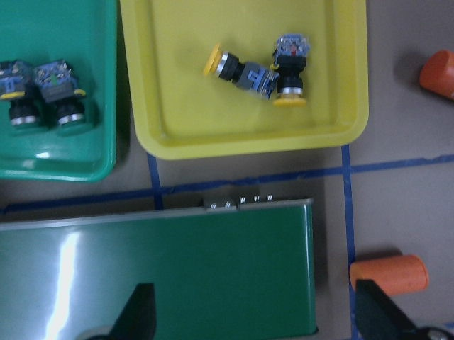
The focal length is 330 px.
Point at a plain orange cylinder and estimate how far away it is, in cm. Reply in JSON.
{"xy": [401, 274], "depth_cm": 41.3}
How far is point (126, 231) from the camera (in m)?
0.345
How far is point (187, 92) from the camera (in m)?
0.403
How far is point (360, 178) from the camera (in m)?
0.443
